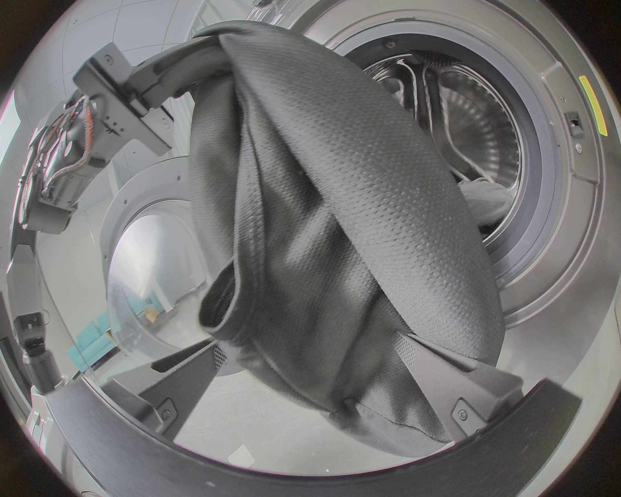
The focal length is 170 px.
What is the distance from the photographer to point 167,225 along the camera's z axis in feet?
0.763

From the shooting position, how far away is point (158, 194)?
0.718 feet

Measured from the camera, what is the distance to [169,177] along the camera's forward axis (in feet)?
0.718

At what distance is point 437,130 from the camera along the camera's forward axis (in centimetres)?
26.7

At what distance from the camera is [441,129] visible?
260 mm

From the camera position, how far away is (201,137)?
6.8cm

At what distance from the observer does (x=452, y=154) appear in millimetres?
273
